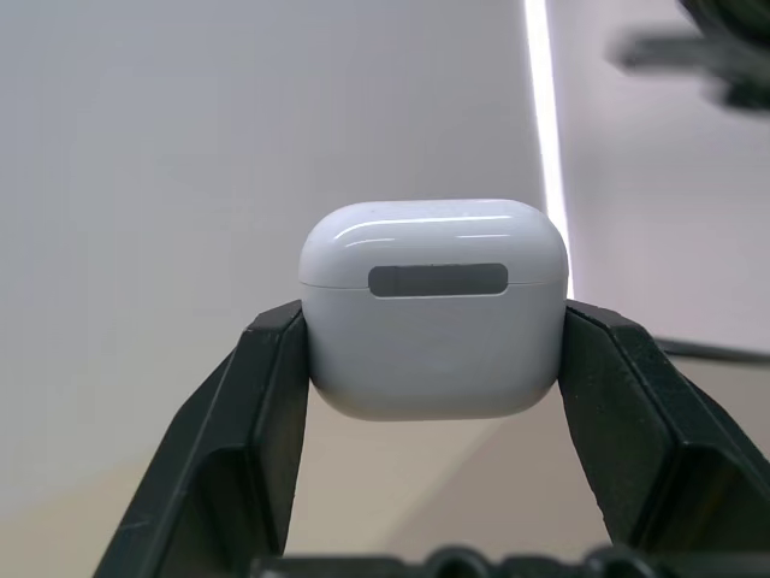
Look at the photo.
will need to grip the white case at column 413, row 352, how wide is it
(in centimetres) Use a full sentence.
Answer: From the image, the width of the white case at column 413, row 352 is estimated at 4.7 cm.
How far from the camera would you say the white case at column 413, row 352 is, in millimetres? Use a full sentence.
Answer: The range from the camera to the white case at column 413, row 352 is 86 mm.
